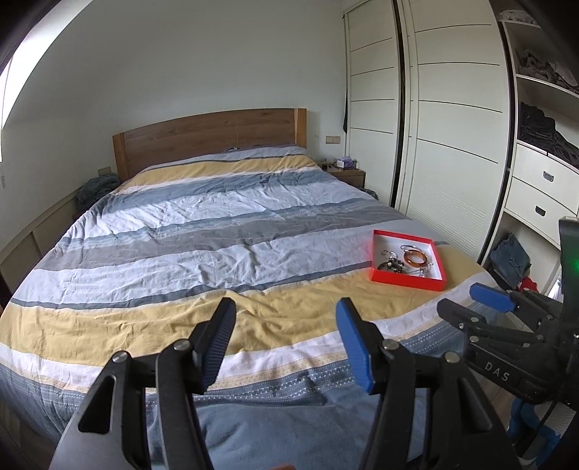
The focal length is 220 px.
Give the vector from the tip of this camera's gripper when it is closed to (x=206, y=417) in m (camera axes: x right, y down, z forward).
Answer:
(-0.112, 0.208, 0.094)

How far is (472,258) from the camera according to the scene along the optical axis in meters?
1.025

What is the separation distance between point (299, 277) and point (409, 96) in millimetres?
1632

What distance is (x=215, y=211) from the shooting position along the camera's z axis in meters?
0.924

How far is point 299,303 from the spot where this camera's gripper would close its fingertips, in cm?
34.7

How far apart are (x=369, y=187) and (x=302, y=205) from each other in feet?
4.366

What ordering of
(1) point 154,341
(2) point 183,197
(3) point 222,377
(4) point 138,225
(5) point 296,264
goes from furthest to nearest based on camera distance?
(2) point 183,197 > (4) point 138,225 > (5) point 296,264 > (1) point 154,341 > (3) point 222,377

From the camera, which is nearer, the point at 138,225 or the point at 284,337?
the point at 284,337

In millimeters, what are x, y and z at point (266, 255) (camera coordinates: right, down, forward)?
(-56, 34, 618)

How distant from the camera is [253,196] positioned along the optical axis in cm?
107.8

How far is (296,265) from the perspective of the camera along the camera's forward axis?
0.576 metres

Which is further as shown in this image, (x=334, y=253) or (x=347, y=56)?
(x=347, y=56)

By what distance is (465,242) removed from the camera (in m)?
1.069

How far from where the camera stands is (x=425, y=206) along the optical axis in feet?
4.521

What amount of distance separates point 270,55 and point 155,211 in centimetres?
182.2

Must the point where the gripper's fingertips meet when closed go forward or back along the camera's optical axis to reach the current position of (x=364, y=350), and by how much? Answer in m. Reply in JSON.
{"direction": "back", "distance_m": 0.050}

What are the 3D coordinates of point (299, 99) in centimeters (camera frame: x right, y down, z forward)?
(13.0, -140.7, 185.3)

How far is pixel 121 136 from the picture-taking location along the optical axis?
4.748 feet

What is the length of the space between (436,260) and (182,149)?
2.004 metres

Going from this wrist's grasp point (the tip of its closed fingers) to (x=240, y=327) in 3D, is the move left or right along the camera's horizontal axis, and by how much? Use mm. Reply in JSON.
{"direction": "left", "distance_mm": 87}

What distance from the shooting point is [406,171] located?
4.905 ft

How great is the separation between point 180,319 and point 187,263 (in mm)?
212

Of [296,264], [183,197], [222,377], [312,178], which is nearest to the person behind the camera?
[222,377]

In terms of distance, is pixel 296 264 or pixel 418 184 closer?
pixel 296 264

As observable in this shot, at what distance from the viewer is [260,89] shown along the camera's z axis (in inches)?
67.10

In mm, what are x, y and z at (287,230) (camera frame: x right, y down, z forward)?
(6, -45, 745)

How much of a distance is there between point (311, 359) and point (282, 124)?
6.649 ft
